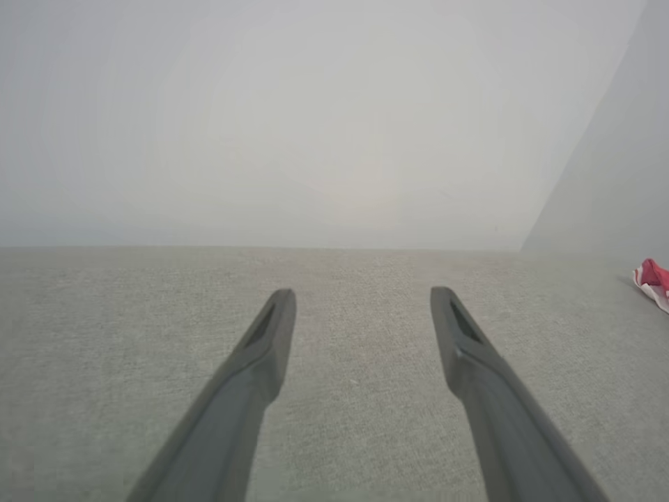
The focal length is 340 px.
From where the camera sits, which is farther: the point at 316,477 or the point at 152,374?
the point at 152,374

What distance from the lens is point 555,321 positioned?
0.987 feet

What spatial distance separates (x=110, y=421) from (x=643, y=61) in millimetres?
849

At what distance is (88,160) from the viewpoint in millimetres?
412

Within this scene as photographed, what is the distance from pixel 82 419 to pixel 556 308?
38.2cm

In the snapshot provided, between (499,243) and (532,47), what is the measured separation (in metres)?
0.35

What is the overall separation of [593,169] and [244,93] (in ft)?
2.16

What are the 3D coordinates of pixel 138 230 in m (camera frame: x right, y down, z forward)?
(-0.257, -0.026, 0.472)

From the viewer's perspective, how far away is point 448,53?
0.45 m

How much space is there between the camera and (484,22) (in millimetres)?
438

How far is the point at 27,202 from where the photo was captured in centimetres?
41.9

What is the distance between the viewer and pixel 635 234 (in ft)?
2.54

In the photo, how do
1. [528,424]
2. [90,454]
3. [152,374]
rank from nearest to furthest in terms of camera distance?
[528,424] < [90,454] < [152,374]

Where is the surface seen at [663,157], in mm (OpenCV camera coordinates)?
(716, -206, 662)

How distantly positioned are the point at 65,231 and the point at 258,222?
0.763 feet

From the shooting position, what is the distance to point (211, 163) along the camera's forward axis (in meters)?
0.45

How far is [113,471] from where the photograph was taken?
151mm

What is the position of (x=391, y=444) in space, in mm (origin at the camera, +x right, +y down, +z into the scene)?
(31, 105, 177)

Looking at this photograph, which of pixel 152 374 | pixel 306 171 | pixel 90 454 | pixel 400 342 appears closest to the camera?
pixel 90 454

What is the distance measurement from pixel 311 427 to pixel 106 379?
0.373 feet

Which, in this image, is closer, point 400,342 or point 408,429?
point 408,429

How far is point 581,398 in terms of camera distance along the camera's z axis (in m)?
0.22

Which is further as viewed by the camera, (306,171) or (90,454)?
(306,171)
